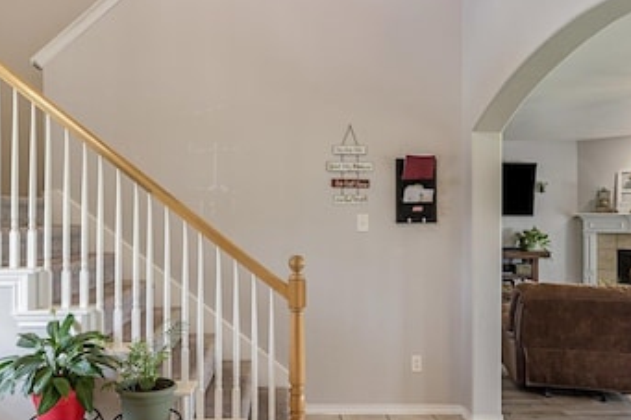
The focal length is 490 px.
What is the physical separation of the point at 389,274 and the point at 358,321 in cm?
41

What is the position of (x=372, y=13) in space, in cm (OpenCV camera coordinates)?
(41, -142, 357)

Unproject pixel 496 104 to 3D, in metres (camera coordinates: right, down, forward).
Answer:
(1.12, -0.66, 3.10)

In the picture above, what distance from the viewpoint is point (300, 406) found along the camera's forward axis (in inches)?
93.0

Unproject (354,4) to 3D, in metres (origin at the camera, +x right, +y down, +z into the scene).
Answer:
(0.27, -1.49, 3.57)

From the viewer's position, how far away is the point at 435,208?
11.7 ft

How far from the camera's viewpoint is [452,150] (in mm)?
3599

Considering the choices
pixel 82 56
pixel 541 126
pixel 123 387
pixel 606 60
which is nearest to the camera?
pixel 123 387

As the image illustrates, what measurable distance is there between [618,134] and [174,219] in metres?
6.86

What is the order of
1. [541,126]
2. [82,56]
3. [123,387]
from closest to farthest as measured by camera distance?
[123,387] < [82,56] < [541,126]

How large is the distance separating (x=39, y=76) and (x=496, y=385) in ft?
14.0

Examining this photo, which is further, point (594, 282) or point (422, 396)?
point (594, 282)

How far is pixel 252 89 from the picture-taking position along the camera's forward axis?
3.52 m

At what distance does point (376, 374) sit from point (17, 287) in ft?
7.93

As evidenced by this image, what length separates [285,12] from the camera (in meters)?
3.53

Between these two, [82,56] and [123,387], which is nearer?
[123,387]

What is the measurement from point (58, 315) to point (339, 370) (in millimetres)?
2011

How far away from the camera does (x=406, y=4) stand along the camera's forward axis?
3577 millimetres

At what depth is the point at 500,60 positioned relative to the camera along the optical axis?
2945 millimetres

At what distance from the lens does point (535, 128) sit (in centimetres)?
699

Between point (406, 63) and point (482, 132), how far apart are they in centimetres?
74

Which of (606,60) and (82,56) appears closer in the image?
(82,56)

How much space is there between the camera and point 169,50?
347 cm
